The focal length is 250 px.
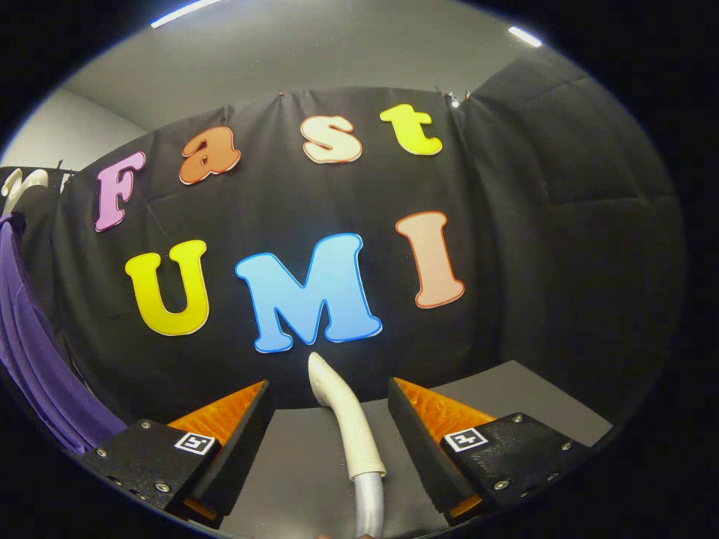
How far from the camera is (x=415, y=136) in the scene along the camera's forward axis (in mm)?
701

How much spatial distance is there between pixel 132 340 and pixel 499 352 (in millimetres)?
1211

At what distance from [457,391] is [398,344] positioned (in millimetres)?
348

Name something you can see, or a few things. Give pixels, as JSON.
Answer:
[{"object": "grey bench", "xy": [292, 464]}]

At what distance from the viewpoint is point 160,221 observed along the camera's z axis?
0.56 meters

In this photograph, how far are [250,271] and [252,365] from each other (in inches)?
11.92

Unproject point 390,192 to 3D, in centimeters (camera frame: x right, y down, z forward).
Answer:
(9.5, -25.6, 68.2)

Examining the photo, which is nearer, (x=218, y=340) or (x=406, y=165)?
(x=218, y=340)

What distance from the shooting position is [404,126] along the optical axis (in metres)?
0.70

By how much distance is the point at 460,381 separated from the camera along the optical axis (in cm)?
33.7

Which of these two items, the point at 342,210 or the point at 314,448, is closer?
the point at 314,448

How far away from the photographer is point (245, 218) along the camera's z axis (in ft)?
2.00

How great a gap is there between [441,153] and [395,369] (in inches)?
31.20

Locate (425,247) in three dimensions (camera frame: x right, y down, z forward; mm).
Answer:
(192, -73, 687)

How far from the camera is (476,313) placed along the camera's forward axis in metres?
0.71

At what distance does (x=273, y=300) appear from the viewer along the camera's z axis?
603 millimetres

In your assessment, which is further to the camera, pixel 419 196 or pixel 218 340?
pixel 419 196

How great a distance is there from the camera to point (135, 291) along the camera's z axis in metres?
0.52
